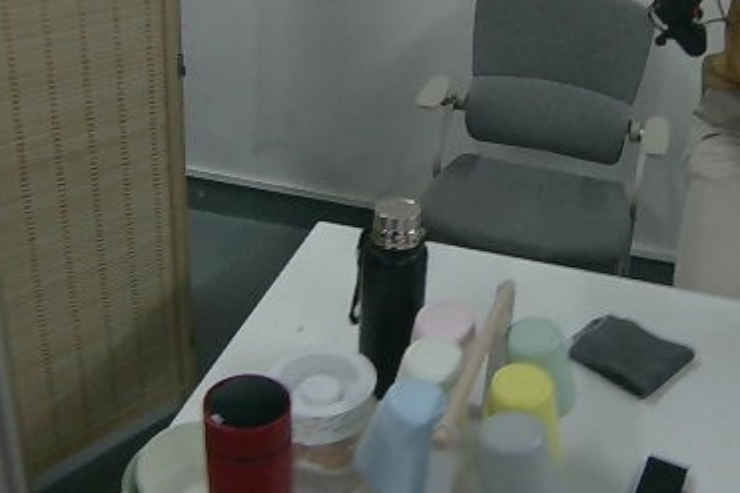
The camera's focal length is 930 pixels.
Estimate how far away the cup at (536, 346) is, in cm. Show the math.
Real size ≈ 8.7 cm
Opposite edges: (514, 322), (573, 385)
Apparent size = sqrt((573 - 514)^2 + (385 - 322)^2) = 86 px
Depth = focal length * real size / apparent size = 930 * 8.7 / 86 = 94.1 cm
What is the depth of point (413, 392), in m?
0.784
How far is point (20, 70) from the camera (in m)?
1.424
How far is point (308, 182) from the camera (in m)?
2.862
